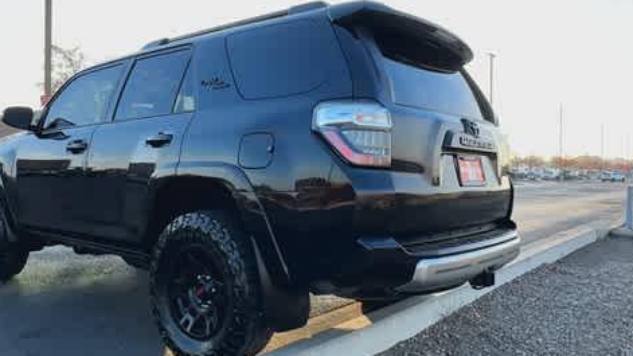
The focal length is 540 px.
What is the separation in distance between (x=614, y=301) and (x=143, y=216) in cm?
380

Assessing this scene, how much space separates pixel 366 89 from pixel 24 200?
316 cm

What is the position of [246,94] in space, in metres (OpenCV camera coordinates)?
(-0.37, -0.44, 2.80)

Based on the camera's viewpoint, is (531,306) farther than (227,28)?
Yes

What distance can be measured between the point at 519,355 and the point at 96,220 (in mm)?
2825

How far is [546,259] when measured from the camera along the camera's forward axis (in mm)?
5744

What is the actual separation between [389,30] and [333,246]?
1167mm

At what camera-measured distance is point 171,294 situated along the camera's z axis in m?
2.95

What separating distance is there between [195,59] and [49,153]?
1652 mm

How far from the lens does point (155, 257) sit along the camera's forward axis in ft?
9.77

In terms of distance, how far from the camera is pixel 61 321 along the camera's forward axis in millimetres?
3671

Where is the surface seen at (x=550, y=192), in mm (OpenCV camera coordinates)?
(12090, 755, 27963)

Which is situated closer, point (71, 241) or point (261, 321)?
point (261, 321)

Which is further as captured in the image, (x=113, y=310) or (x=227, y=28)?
(x=113, y=310)

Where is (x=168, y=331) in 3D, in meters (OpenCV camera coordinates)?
(-0.79, 0.82, 2.88)

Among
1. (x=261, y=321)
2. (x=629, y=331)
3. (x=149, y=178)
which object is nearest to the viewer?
(x=261, y=321)

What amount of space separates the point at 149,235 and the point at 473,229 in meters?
1.88

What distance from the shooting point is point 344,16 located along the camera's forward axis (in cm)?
259

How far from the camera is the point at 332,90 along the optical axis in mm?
2467

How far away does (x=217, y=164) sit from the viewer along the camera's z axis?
271 centimetres

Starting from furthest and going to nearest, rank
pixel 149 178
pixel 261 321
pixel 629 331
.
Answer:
pixel 629 331
pixel 149 178
pixel 261 321

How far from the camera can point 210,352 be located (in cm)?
265

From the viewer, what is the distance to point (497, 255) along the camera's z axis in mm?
2933
